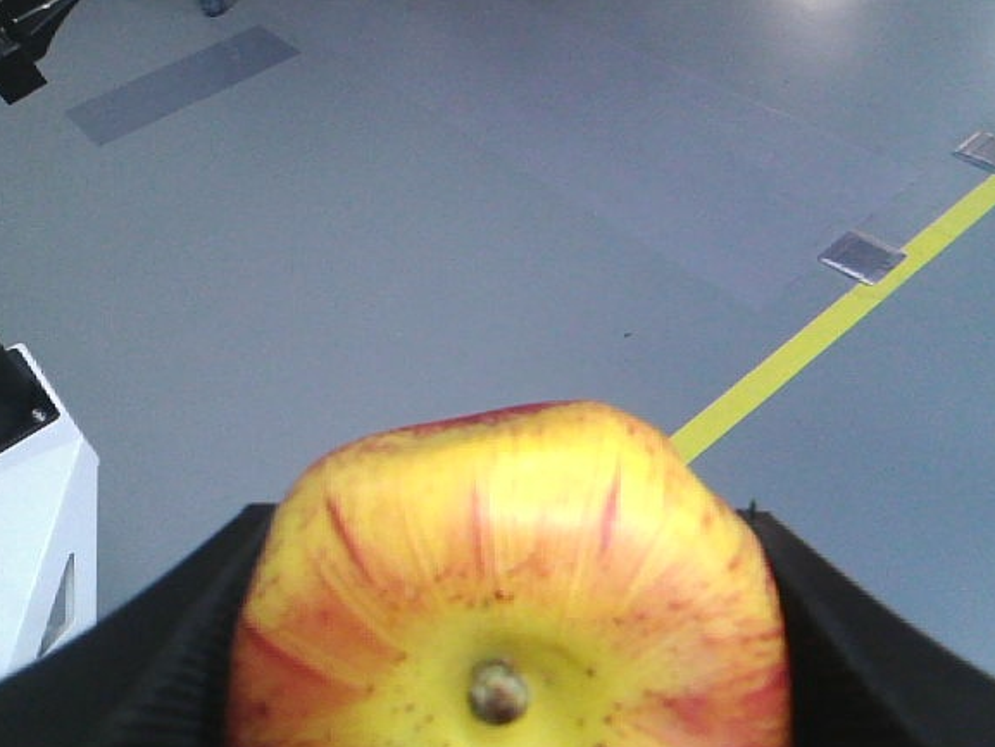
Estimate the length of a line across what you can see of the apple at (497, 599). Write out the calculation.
True size ≈ 5.8 cm
Edge pixels: (247, 599), (776, 599)
Apparent size = 776 − 247 = 529 px
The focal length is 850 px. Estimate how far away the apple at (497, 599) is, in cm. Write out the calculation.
Depth = focal length × true size ÷ apparent size = 850 × 5.8 ÷ 529 = 9.3 cm
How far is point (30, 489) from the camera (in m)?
0.530
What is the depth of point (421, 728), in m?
0.088
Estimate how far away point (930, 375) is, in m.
1.438
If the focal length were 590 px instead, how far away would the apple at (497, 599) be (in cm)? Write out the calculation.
Depth = focal length × true size ÷ apparent size = 590 × 5.8 ÷ 529 = 6.5 cm
